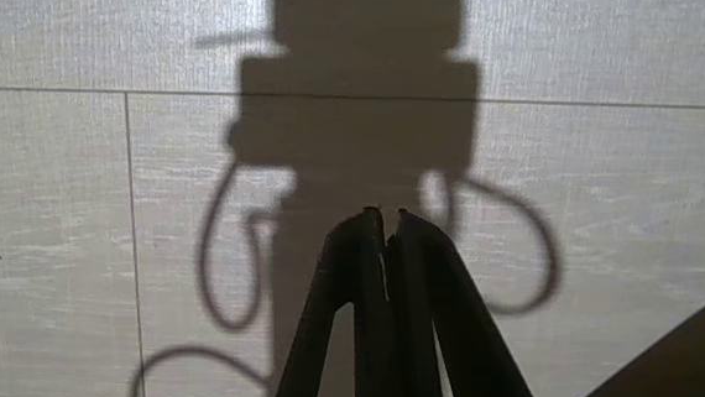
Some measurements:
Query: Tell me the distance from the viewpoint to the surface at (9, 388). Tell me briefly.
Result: Roughly 0.487 m.
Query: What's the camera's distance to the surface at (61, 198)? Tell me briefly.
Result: Estimated at 0.455 m.
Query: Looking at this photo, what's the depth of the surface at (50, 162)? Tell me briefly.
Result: The camera is 0.449 m from the surface at (50, 162).
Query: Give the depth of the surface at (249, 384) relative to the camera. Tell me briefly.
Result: That's 0.491 m.
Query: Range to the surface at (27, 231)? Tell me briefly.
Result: About 0.459 m.
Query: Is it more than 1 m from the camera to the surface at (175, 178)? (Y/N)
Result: N
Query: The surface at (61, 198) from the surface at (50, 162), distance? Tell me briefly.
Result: Around 0.021 m.
